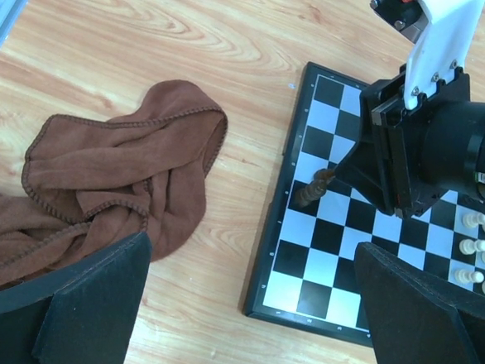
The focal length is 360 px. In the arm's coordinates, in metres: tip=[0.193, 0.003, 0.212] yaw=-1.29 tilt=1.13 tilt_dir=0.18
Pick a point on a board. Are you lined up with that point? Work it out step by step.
Board: at (304, 297)
Spot straight below the gripper: (209, 271)
Gap right in the image ≈ 0.090 m
Gap up in the image ≈ -0.023 m
Image right, in the arm's axes = (cos(yaw), sin(yaw)) = (cos(-1.29), sin(-1.29)) = (0.277, -0.961)
Image up, in the arm's axes = (-sin(yaw), cos(yaw)) = (0.961, 0.277)
Move = gap right · image right + gap up · image up = 0.090 · (0.277, -0.961) + (-0.023) · (0.961, 0.277) = (0.003, -0.093) m
Target = tip + move = (0.193, 0.003) + (0.003, -0.093) = (0.196, -0.090) m
Length of the move = √(0.003² + (-0.093)²) = 0.093 m
Lined up (within 0.02 m)? 0.093 ≥ 0.02, so no
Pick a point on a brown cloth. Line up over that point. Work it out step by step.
Brown cloth: at (116, 171)
Spot straight below the gripper: (209, 271)
Gap right in the image ≈ -0.088 m
Gap up in the image ≈ 0.081 m
Image right, in the arm's axes = (cos(yaw), sin(yaw)) = (cos(-1.29), sin(-1.29)) = (0.277, -0.961)
Image up, in the arm's axes = (-sin(yaw), cos(yaw)) = (0.961, 0.277)
Move = gap right · image right + gap up · image up = -0.088 · (0.277, -0.961) + 0.081 · (0.961, 0.277) = (0.053, 0.107) m
Target = tip + move = (0.193, 0.003) + (0.053, 0.107) = (0.246, 0.110) m
Length of the move = √(0.053² + 0.107²) = 0.119 m
Already lined up (within 0.02 m)? 0.119 ≥ 0.02, so no
